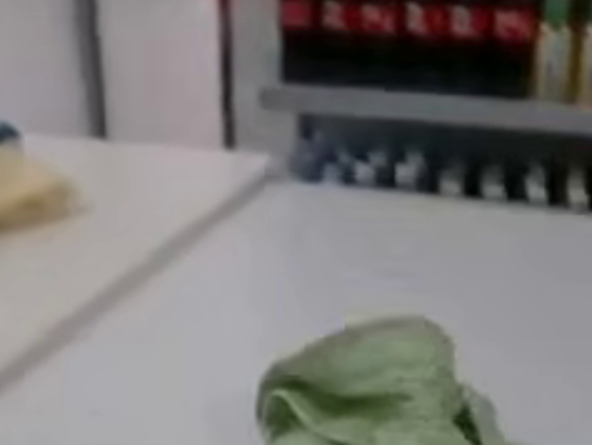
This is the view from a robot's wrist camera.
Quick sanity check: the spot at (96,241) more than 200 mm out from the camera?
Yes
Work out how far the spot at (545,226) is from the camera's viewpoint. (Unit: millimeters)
Approximately 562 mm
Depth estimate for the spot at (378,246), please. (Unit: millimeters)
Approximately 523 mm
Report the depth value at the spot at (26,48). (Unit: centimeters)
Approximately 233.4 cm
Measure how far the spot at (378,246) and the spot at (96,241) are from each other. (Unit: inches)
Approximately 7.0 in
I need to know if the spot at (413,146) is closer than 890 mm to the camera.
No
